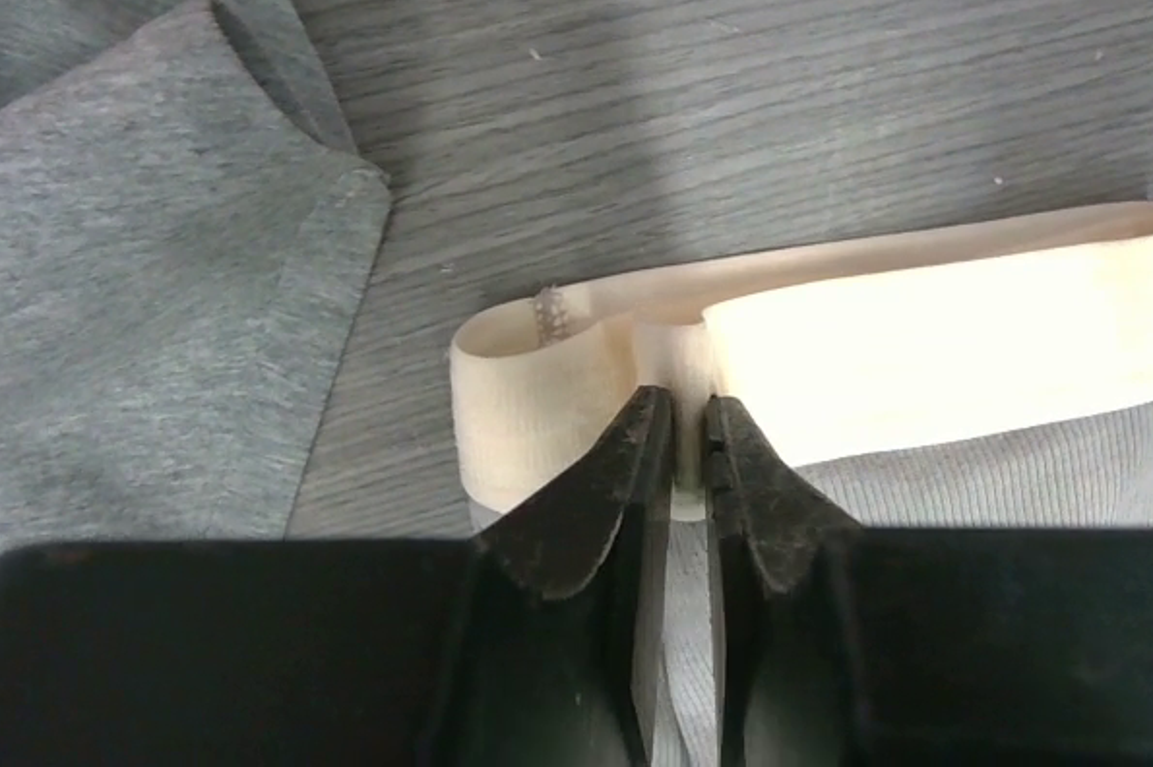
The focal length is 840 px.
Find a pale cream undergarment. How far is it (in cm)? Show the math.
Location: (917, 339)
Endpoints: (817, 246), (848, 455)
Size in the image = √((848 − 817)² + (455 − 246)²) = 211 px
Actual size ≈ 4.2 cm
Distance from the camera = focal length × actual size ÷ size in the image = 840 × 4.2 ÷ 211 = 16.7 cm
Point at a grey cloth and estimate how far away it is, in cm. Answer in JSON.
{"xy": [130, 229], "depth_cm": 10.8}
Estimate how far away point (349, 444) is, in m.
0.161
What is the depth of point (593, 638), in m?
0.064
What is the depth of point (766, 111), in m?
0.161
